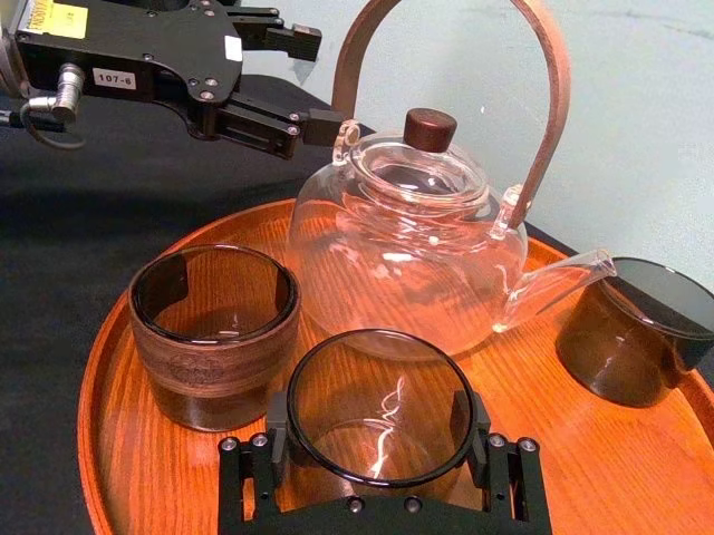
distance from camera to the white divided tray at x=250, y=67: Not in the image
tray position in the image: x=102, y=380
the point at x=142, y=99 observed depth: 0.223 meters
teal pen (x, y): Teal pen not found
